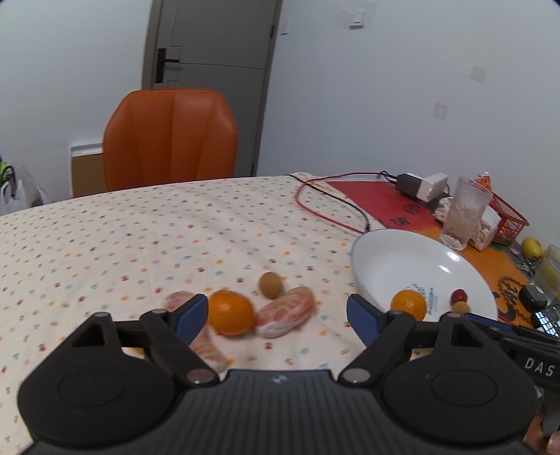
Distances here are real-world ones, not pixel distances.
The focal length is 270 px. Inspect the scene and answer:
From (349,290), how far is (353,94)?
1.084 m

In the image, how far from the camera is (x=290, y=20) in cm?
138.0

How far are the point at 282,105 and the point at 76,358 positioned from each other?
179.2cm

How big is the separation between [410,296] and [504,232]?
510 mm

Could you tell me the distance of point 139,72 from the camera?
1312 millimetres

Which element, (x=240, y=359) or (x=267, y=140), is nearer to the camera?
(x=240, y=359)

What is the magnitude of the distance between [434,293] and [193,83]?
1.787 meters

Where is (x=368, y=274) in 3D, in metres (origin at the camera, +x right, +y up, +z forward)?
(0.107, -0.056, 0.304)

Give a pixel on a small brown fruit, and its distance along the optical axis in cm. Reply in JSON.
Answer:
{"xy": [270, 284], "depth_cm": 26.4}

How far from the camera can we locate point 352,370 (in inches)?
2.42

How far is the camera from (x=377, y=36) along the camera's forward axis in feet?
2.866

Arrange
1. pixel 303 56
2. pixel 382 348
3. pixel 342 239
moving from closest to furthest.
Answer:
pixel 382 348 < pixel 342 239 < pixel 303 56

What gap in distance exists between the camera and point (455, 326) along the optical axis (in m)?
0.080

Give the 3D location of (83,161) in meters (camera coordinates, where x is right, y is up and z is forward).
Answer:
(-1.239, 0.427, 1.304)

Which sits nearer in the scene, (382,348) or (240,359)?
(382,348)

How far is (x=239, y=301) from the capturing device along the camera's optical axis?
217 mm

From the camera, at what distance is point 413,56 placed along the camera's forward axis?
0.763 meters

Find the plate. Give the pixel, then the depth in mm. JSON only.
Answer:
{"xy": [389, 246], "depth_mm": 347}

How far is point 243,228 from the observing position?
37.8cm

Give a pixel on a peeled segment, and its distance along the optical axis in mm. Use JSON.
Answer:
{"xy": [286, 311], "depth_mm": 229}
